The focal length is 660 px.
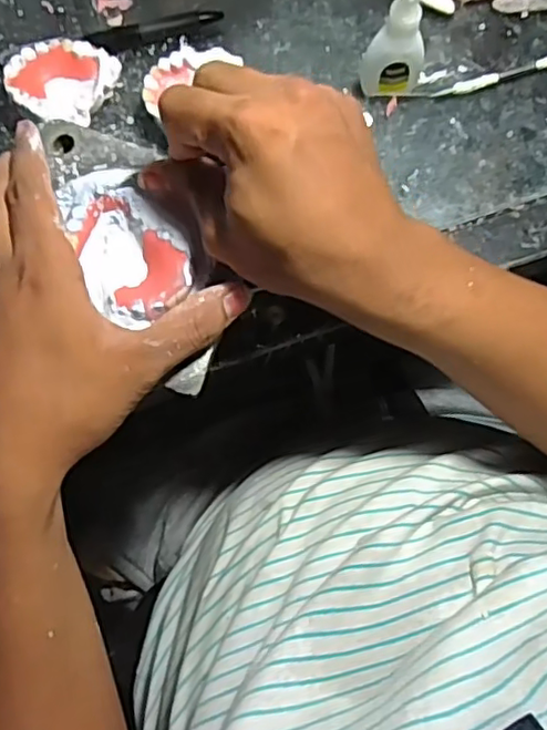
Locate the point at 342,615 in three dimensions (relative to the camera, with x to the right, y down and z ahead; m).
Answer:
(0.032, 0.117, 0.307)

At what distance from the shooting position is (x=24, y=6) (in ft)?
1.390

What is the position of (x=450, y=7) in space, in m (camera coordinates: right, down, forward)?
(0.110, -0.222, 0.416)

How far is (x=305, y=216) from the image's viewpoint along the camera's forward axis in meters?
0.288

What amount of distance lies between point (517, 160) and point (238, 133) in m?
0.204

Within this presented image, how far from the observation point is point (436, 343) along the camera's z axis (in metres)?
0.311

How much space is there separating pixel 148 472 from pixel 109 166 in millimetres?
245

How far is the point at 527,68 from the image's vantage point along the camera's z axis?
410 millimetres

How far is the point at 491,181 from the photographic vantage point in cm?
39.6

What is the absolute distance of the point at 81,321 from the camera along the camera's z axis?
0.300 m

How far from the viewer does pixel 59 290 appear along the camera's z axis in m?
0.298

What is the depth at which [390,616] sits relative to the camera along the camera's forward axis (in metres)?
0.306

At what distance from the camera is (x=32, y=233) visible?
304 millimetres

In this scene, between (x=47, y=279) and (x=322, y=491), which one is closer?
(x=47, y=279)

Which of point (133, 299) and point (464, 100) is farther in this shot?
point (464, 100)

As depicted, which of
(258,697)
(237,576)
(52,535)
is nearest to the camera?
(258,697)

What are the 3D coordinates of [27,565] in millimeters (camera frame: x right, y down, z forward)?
(-108, 88, 292)

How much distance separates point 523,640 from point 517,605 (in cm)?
1.7

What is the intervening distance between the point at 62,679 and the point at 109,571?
0.220m

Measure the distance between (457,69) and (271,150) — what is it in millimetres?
201

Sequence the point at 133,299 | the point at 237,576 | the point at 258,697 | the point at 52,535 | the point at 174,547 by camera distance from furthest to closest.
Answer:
the point at 174,547 → the point at 237,576 → the point at 133,299 → the point at 52,535 → the point at 258,697

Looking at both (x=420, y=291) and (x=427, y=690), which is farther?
(x=420, y=291)

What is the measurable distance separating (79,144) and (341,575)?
0.846 feet
